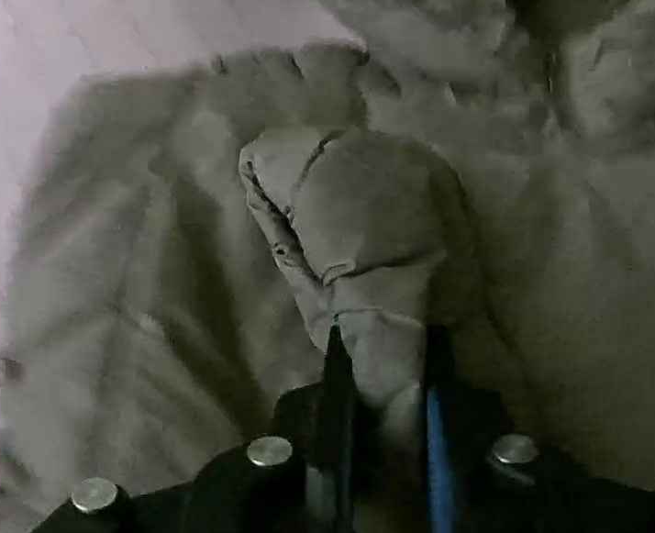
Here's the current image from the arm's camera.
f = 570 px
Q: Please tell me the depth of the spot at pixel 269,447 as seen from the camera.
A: 8.4 centimeters
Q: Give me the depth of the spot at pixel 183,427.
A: 15.0 centimeters
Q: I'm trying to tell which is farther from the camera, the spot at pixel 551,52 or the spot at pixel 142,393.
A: the spot at pixel 551,52
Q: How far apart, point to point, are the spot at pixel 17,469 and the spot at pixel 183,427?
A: 5.9 centimeters
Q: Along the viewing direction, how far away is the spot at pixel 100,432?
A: 14.7 centimeters
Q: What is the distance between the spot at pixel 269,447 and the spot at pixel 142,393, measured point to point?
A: 8.2 centimeters
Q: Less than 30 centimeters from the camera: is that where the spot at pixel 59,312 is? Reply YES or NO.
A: YES
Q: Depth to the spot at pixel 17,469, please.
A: 14.8 centimeters
